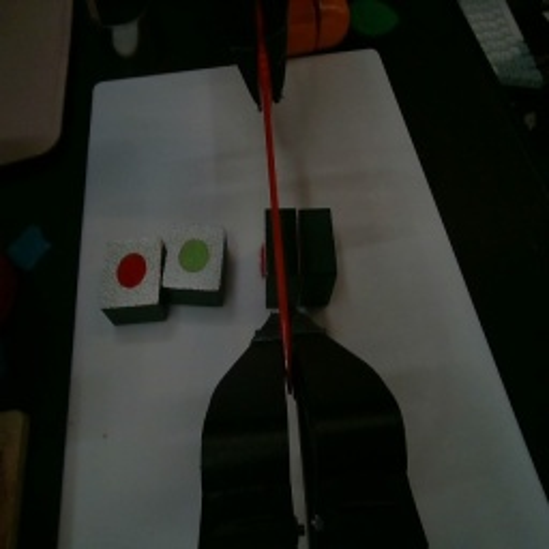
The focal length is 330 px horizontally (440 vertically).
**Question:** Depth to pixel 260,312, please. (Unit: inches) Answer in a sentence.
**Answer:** It's about 7.6 in away.

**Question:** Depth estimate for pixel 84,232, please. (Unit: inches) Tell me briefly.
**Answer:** Close to 8.4 in.

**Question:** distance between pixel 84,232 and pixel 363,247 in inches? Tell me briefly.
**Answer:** Around 7.2 in, point to point.

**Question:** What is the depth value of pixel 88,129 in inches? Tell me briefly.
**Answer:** Depth: 9.8 in.

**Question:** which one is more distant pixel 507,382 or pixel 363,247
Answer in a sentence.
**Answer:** Pixel 363,247, it's more distant.

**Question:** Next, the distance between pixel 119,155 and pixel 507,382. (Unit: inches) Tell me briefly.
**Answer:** Roughly 10.6 in.

